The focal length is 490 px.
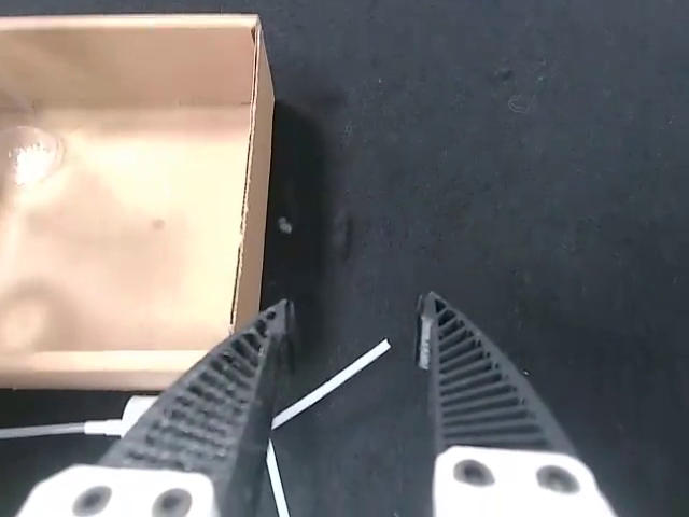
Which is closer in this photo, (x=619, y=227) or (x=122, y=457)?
(x=122, y=457)

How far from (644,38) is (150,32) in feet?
0.808

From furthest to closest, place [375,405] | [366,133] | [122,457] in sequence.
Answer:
1. [366,133]
2. [375,405]
3. [122,457]

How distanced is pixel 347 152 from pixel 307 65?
0.059 metres

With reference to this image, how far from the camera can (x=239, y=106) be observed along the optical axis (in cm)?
25.0

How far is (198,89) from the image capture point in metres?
0.239

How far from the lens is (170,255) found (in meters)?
0.223

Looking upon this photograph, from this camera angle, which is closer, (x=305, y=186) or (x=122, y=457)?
(x=122, y=457)

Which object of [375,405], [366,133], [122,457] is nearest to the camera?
[122,457]

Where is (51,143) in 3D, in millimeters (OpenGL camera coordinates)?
(-146, 55, -249)

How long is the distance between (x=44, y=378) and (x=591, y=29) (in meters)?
0.302

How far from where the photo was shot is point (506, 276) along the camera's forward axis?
0.213m

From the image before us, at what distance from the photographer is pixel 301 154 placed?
0.241 metres

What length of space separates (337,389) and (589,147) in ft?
0.539

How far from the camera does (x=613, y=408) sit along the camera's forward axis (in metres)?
0.191

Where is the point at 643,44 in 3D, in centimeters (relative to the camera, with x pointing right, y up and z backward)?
(15.9, 10.9, -25.5)

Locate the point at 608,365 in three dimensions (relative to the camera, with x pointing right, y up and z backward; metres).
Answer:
(0.108, -0.045, -0.197)

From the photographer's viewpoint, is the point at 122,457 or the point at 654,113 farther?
the point at 654,113

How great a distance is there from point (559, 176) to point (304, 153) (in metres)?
0.122

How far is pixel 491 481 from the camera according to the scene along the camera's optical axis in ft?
0.254

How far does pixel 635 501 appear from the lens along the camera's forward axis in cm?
17.9

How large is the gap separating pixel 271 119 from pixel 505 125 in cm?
11.5

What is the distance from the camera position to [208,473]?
3.23 inches
